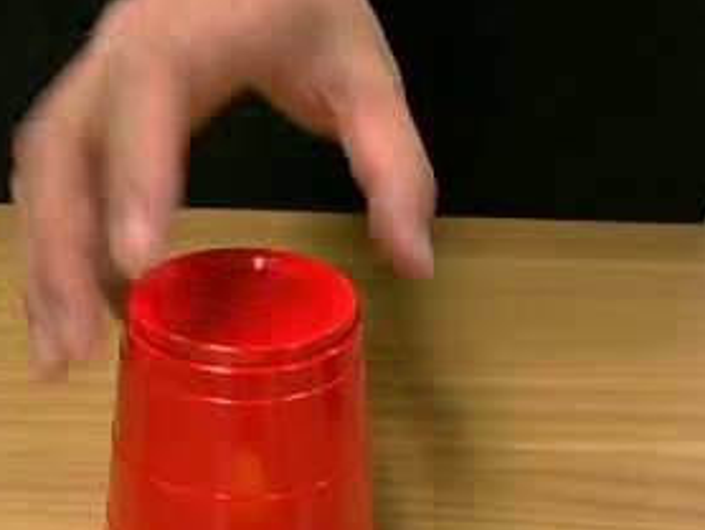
foreground pick, the spot at (330, 422) vs the spot at (262, 120): The spot at (330, 422)
measured depth of the spot at (698, 49): 25.0 inches
the spot at (688, 69) to the spot at (330, 422) dist: 18.2 inches
depth to the spot at (688, 69): 25.1 inches
depth at the spot at (379, 432): 16.2 inches
